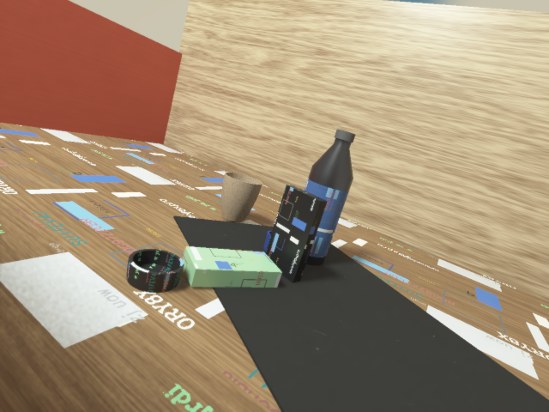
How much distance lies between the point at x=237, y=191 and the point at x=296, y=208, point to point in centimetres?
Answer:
~18.1 cm
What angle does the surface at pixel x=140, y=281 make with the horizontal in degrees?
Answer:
~86 deg
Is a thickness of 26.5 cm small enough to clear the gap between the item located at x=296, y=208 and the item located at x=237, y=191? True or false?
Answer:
false
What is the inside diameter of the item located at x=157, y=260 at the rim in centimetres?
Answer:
~4.9 cm
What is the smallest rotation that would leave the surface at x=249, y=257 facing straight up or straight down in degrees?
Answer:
~0 deg
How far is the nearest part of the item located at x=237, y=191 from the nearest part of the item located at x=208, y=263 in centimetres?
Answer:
~16.7 cm
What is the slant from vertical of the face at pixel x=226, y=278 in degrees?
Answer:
~0 deg
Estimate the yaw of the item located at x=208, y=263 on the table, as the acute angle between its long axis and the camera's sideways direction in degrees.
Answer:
~27 deg
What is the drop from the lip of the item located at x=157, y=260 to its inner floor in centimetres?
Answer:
~1.7 cm
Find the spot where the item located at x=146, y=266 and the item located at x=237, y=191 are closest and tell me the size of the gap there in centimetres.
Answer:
~23.0 cm
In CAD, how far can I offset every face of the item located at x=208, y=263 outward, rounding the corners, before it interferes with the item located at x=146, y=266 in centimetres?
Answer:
~0.8 cm
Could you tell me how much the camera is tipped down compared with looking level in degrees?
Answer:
~13 deg
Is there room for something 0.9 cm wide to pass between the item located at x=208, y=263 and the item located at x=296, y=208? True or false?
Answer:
true
